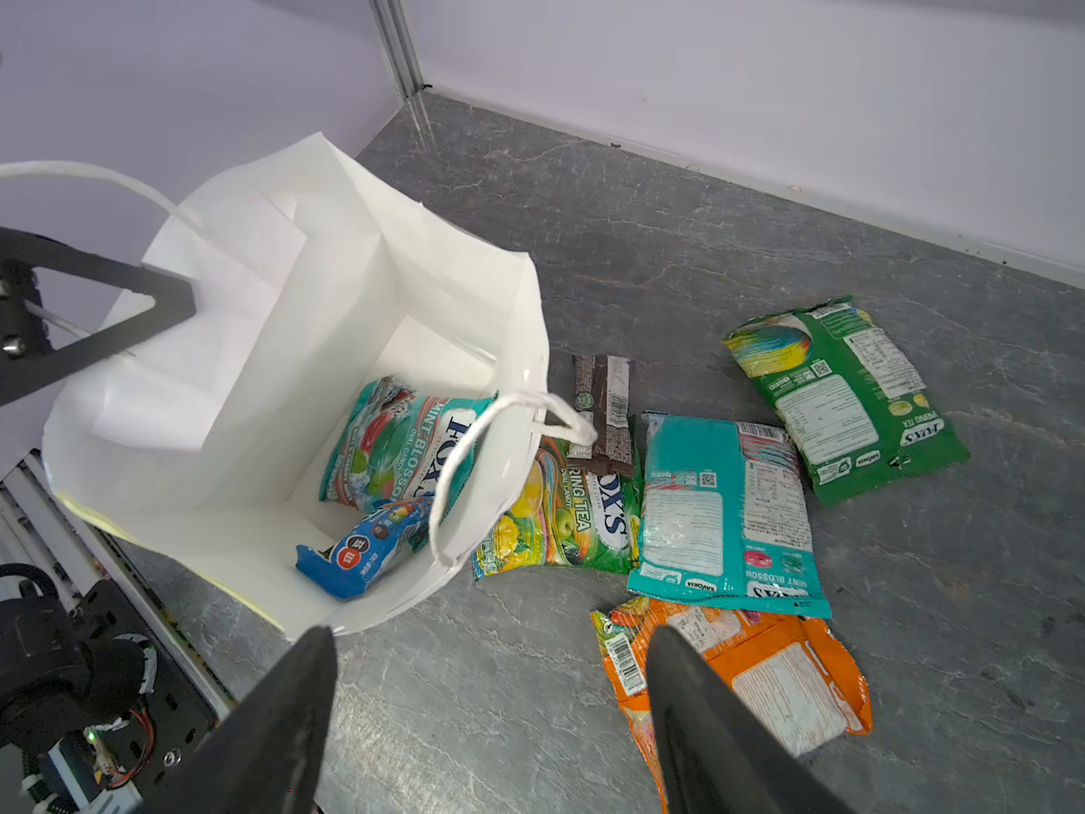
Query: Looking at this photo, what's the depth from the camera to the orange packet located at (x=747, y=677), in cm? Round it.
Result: approx. 31 cm
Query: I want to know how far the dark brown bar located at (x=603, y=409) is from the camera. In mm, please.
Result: approx. 419 mm
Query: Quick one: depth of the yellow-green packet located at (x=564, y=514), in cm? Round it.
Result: approx. 38 cm
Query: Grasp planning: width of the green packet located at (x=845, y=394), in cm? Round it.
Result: approx. 12 cm
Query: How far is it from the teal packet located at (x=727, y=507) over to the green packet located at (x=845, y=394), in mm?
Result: approx. 140 mm
